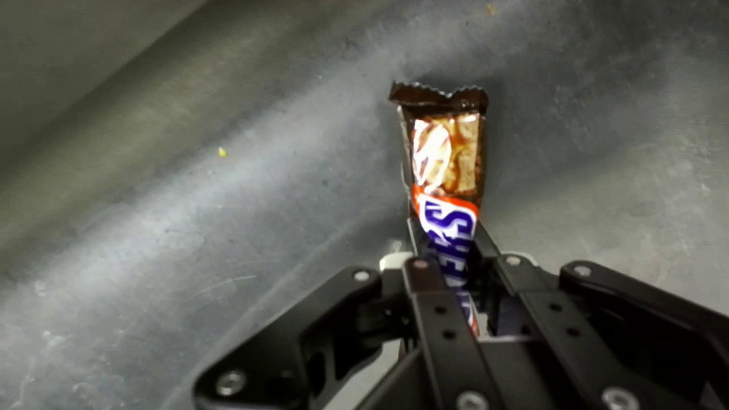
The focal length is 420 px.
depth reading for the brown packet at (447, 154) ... 5.8 inches
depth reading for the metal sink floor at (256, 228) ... 7.0 inches
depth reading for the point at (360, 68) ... 6.2 inches
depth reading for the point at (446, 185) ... 5.8 inches
